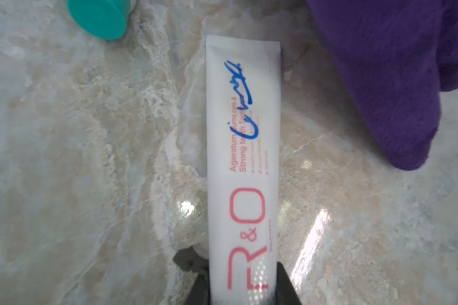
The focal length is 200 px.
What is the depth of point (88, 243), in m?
0.099
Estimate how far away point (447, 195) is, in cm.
12.4
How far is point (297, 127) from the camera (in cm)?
12.1
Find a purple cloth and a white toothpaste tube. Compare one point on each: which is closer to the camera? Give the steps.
Purple cloth: at (391, 19), depth ~ 6.6 cm
White toothpaste tube: at (243, 63), depth ~ 9.2 cm
Depths: 6.6 < 9.2
Closer: purple cloth
